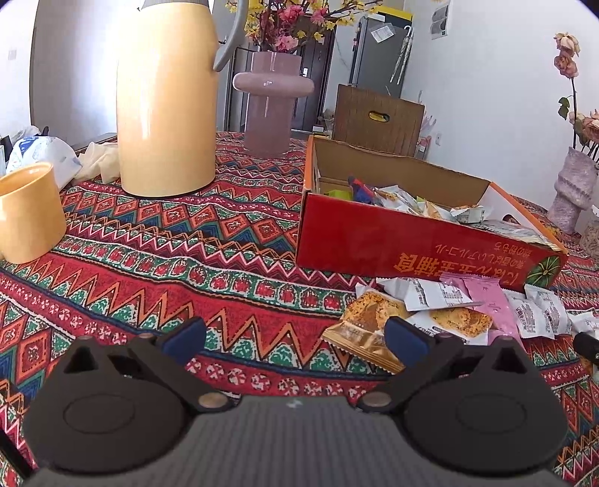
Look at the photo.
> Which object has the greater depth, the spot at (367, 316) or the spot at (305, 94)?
The spot at (305, 94) is more distant.
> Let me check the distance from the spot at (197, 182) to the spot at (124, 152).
About 107 millimetres.
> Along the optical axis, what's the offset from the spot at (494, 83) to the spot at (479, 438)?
About -967 millimetres.
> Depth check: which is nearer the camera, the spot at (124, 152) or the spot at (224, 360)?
Going with the spot at (224, 360).
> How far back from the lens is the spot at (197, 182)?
It's 339 millimetres away.
